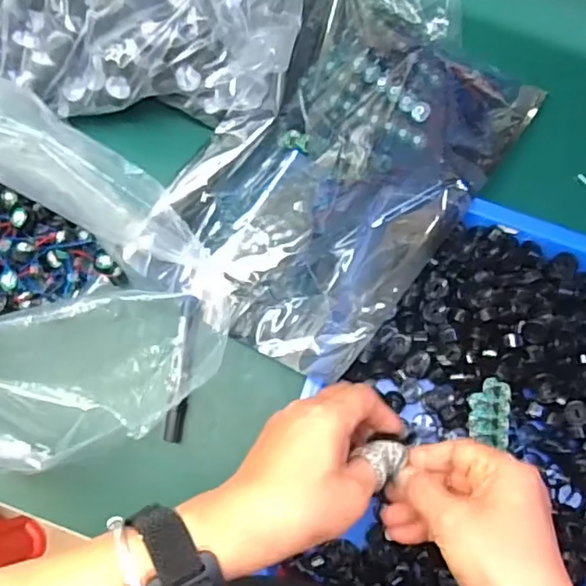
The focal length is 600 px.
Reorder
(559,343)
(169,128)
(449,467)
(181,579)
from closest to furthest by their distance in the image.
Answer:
(181,579)
(449,467)
(559,343)
(169,128)

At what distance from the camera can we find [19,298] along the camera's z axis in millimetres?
538

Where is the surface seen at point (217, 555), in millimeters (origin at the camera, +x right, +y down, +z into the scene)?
(-37, 128, 281)

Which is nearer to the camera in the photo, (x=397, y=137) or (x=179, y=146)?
(x=397, y=137)

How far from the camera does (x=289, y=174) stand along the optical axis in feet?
1.853

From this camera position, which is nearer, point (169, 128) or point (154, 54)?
point (154, 54)

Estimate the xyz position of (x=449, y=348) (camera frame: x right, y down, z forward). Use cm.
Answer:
(13.4, 4.8, 51.3)

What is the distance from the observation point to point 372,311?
475 millimetres

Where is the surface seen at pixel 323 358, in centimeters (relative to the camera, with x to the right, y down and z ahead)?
(2.3, 5.1, 45.9)

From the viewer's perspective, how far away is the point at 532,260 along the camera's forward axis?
0.540m

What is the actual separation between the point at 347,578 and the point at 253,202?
0.341 metres

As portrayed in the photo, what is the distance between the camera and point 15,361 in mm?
528

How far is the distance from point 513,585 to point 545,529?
38mm

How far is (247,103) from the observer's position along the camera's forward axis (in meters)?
0.544

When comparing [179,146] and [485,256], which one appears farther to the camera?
[179,146]

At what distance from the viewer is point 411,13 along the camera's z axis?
596mm

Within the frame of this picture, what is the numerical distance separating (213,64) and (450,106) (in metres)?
0.205

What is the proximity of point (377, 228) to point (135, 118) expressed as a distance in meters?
0.257

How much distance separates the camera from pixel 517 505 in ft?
1.026

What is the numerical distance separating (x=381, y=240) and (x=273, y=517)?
292mm

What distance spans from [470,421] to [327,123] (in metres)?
0.290

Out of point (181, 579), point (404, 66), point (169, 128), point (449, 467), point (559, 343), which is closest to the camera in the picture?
point (181, 579)

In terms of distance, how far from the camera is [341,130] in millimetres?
552
